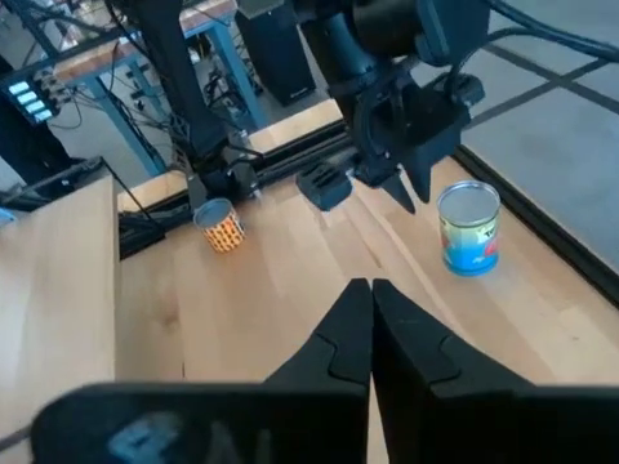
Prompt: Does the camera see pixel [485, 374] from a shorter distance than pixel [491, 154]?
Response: yep

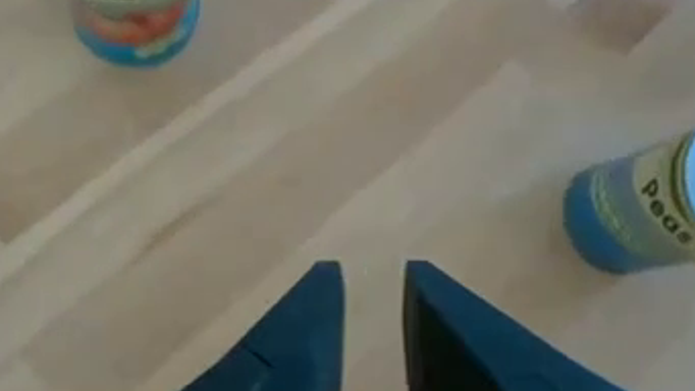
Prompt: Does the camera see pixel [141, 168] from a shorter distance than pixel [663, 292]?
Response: yep

